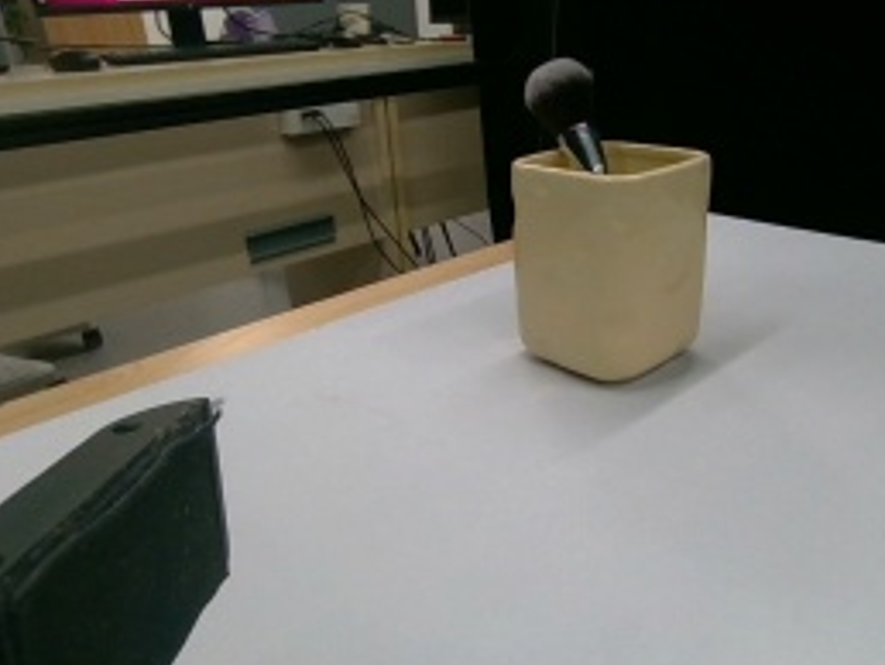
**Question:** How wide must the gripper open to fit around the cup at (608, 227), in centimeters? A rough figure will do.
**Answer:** About 10 centimeters.

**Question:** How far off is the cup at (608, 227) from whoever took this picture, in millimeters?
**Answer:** About 351 millimeters.

